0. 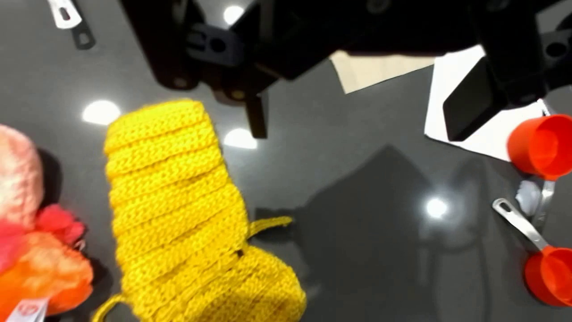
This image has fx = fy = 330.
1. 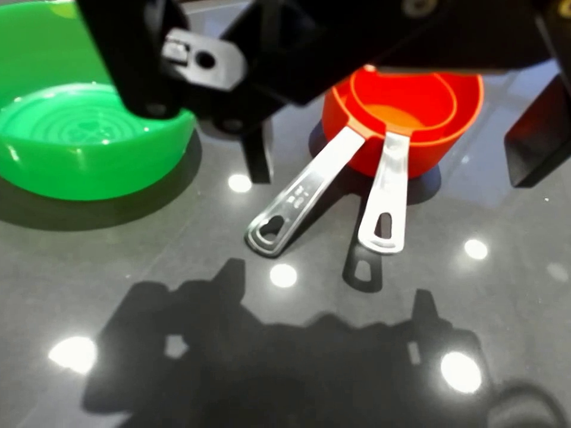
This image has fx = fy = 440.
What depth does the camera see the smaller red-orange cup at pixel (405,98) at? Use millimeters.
About 305 mm
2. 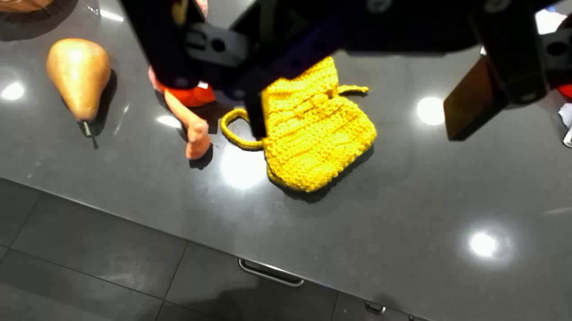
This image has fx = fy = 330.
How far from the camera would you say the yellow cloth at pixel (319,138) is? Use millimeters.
About 379 mm
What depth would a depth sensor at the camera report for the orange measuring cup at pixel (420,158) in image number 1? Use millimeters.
About 265 mm
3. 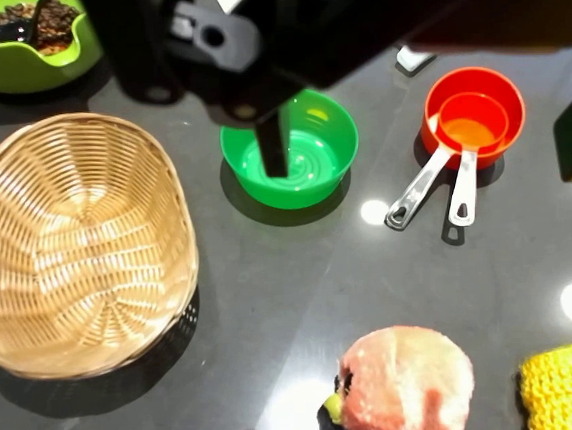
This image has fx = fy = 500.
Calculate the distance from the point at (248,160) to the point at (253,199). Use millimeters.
About 40 mm
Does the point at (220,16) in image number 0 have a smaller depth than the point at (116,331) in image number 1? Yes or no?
No
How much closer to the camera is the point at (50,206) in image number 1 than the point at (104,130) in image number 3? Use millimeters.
204 mm
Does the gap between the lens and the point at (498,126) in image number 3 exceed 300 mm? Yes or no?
Yes
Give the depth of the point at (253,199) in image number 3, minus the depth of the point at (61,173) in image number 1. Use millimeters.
284 mm
